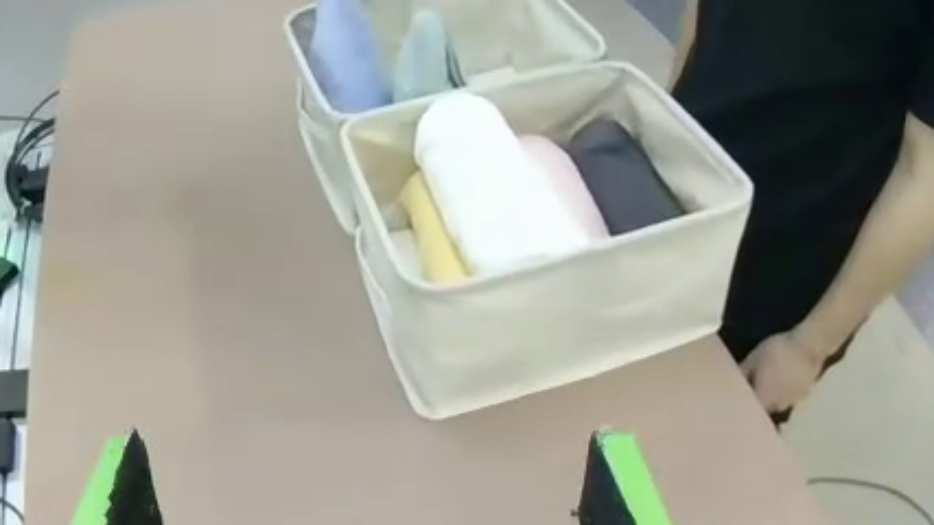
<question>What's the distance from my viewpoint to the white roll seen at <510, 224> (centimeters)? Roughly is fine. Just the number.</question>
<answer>56</answer>
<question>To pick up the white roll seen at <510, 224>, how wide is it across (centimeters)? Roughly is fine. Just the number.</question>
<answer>8</answer>
